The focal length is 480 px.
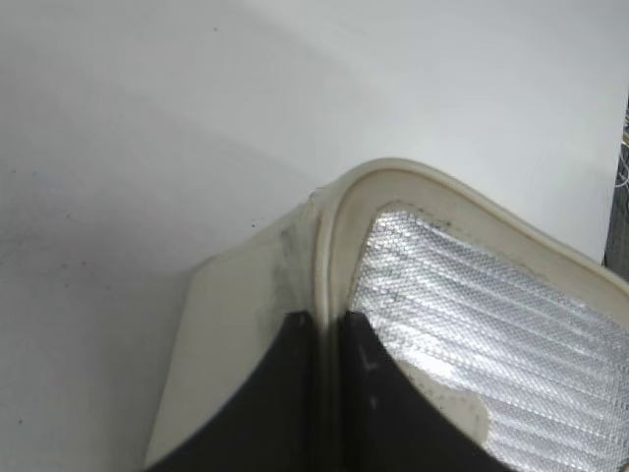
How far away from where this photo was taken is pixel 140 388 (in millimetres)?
242

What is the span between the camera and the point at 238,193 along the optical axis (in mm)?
277

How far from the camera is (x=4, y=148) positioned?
238 mm

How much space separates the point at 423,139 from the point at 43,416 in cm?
26.8

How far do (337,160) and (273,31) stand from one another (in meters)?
0.089

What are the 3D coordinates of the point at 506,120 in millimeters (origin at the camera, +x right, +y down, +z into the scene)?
(142, -73, 360)

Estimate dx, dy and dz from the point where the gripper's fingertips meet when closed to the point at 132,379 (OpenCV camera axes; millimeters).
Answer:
(-93, 47, 121)

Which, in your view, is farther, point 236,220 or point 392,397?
point 236,220

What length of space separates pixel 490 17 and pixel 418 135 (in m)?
0.124

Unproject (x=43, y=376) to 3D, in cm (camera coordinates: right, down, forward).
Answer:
(-12.7, 7.3, 22.9)

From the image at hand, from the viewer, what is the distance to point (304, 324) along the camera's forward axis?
0.109m

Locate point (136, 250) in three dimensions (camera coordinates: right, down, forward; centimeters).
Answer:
(-9.3, 1.6, 25.2)

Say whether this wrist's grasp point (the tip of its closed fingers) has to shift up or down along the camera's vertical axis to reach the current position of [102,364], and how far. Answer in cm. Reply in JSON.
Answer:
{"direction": "down", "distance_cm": 3.9}

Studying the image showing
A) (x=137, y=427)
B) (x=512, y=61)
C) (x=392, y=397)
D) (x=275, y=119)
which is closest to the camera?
(x=392, y=397)

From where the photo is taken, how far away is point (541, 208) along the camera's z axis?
0.359m

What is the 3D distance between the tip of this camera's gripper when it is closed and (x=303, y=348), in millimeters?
24

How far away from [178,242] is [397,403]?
0.201 m

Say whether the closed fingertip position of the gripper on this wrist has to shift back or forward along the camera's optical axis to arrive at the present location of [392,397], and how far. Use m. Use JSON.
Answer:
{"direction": "back", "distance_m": 0.040}

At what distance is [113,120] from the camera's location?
0.259m

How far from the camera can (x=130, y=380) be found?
0.791 ft

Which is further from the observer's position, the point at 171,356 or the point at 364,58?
the point at 364,58

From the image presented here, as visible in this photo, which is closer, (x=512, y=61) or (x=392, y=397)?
(x=392, y=397)

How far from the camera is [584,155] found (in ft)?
1.257

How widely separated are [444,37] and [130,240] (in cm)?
25.7

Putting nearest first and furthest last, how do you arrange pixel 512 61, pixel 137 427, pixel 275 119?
pixel 137 427, pixel 275 119, pixel 512 61

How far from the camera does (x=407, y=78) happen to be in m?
0.334
